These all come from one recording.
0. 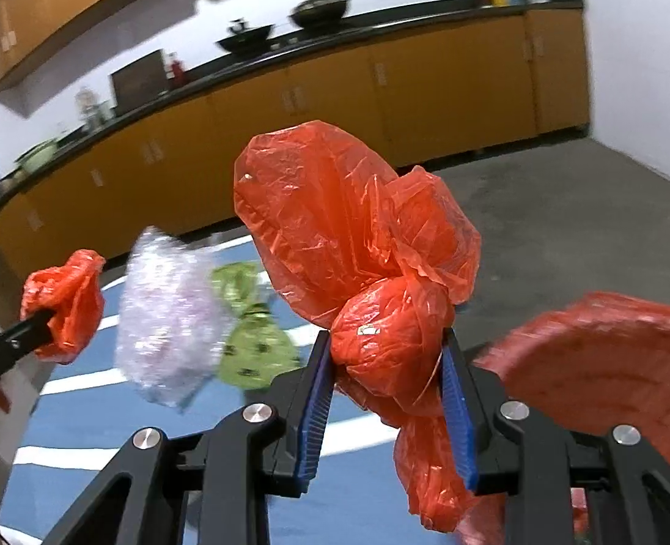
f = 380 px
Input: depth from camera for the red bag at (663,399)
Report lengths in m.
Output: 0.25 m
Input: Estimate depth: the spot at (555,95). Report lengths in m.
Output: 1.53 m
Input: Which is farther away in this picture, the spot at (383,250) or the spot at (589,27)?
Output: The spot at (589,27)
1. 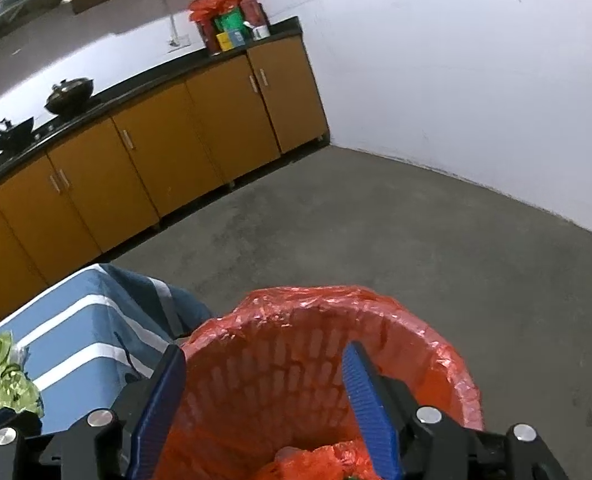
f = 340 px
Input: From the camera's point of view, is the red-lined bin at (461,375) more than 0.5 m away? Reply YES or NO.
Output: NO
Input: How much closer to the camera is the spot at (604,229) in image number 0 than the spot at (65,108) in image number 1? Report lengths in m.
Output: 0.38 m
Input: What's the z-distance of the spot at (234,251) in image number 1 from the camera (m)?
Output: 1.42 m
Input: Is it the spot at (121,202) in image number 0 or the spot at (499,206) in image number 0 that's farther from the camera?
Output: The spot at (121,202) in image number 0
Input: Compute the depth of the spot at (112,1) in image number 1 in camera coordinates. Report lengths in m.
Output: 1.58 m
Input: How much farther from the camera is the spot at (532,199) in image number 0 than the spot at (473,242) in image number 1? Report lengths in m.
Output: 0.29 m
